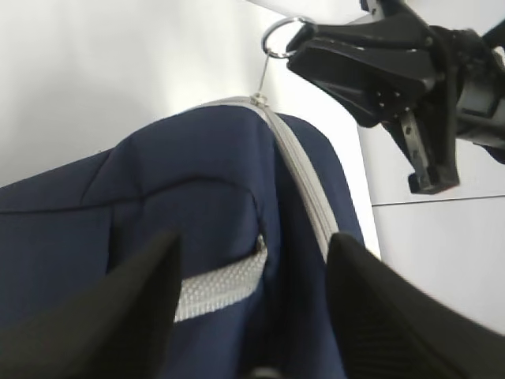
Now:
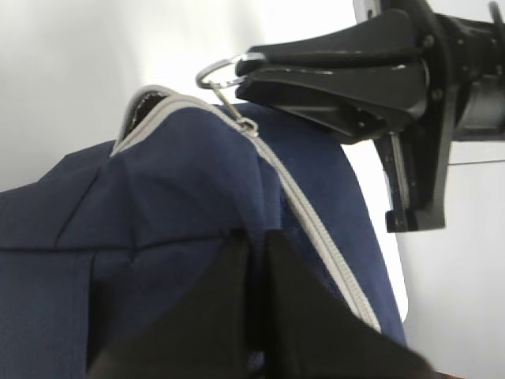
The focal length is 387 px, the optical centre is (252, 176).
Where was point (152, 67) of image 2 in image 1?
[179, 82]
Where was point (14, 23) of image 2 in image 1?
[73, 30]
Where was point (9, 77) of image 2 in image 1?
[65, 73]
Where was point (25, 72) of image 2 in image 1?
[78, 71]
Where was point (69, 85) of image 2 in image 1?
[112, 87]
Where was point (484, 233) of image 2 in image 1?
[468, 266]
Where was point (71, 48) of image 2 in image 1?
[116, 57]
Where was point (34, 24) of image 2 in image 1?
[89, 34]
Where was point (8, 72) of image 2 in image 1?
[65, 69]
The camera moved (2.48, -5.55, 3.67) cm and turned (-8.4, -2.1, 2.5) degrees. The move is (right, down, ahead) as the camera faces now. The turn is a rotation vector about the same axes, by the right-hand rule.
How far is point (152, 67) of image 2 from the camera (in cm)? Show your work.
Match in image 1: (179, 82)
Lens distortion: small
Corrected for the turn = (179, 82) rotated by (8.4, 2.1, -2.5) degrees = (185, 23)
Parallax in y = 23 - 67 = -44 px
Pixels from centre = 23 - 176 = -153 px
Depth = (focal length · move down - pixels from centre · move ahead) / parallax = (387 · (-5.55) - (-153) · 3.67) / (-44) = (-2147.85 - (-561.51)) / (-44) = -1586.34 / (-44) = 36.1 cm
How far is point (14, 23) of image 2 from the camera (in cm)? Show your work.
Match in image 1: (73, 30)
Lens distortion: small
Corrected for the turn = (73, 30) rotated by (8.4, 2.1, -2.5) degrees = (71, -28)
Parallax in x = 71 - 14 = 57 px
Pixels from centre = 71 - 252 = -181 px
Depth = (focal length · move right - pixels from centre · move ahead) / parallax = (387 · 2.48 - (-181) · 3.67) / 57 = (959.76 - (-664.27)) / 57 = 1624.03 / 57 = 28.5 cm
